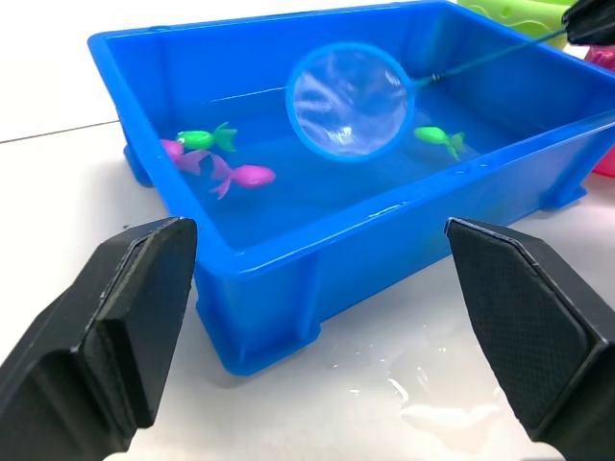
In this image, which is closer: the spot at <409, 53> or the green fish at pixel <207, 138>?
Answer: the green fish at pixel <207, 138>
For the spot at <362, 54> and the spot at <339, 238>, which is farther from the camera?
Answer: the spot at <362, 54>
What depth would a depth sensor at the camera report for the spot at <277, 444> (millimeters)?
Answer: 157 millimetres
